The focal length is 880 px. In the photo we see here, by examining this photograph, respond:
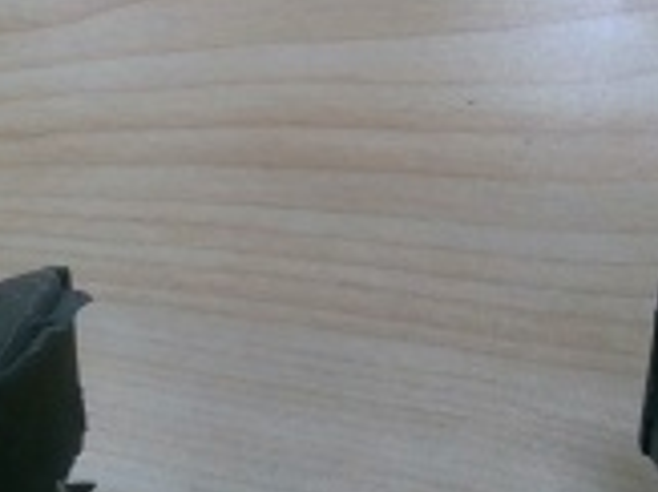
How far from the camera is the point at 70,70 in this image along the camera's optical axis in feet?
0.557

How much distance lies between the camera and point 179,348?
12.9 cm

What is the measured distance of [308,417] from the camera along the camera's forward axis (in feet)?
0.394

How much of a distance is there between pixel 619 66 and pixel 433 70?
32 millimetres

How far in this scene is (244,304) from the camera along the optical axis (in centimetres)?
13.3

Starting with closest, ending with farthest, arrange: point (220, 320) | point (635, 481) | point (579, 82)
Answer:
point (635, 481) < point (220, 320) < point (579, 82)

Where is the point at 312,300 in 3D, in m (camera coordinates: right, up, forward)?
(-0.003, -0.008, 0.132)

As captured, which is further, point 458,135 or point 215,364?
point 458,135

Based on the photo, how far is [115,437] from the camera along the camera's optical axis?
0.396 ft

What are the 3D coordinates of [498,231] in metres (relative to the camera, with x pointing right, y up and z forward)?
(0.026, 0.002, 0.137)

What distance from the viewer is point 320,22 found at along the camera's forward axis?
17.1 cm

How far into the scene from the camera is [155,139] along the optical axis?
0.156 metres

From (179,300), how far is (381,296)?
3.1cm

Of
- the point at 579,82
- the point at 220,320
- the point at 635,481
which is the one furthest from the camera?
the point at 579,82

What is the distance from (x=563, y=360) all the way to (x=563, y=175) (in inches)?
1.35

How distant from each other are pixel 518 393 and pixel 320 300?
0.104 feet

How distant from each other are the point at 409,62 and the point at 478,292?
51 millimetres

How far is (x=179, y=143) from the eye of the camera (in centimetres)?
15.5

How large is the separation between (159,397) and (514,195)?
6.3cm

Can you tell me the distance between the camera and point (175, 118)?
6.24 inches

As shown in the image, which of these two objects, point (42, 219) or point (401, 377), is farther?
point (42, 219)

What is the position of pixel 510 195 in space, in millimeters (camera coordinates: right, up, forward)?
(29, 8, 141)
